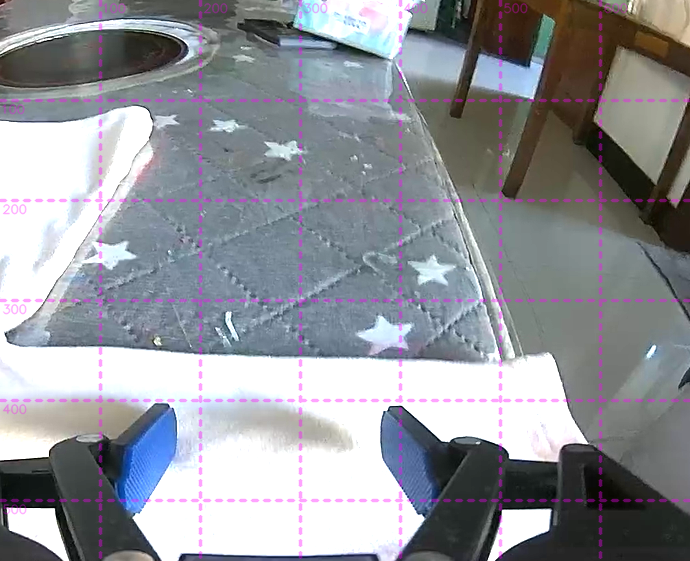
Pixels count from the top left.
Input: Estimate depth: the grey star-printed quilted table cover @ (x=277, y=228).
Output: Its depth is about 25.8 centimetres.
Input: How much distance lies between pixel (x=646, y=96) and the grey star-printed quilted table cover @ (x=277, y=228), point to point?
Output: Estimated: 230.9 centimetres.
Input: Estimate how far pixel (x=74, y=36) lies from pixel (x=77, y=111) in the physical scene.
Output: That's roughly 27.6 centimetres.
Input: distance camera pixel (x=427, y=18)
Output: Around 362.1 centimetres.
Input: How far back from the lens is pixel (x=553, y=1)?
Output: Estimated at 139.5 centimetres.
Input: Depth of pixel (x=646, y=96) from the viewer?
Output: 189.6 centimetres.
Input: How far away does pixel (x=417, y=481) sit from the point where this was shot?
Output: Approximately 9.6 centimetres.
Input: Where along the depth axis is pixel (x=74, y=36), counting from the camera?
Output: Depth: 51.0 centimetres.
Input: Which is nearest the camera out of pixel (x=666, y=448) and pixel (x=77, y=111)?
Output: Pixel (x=77, y=111), it seems.
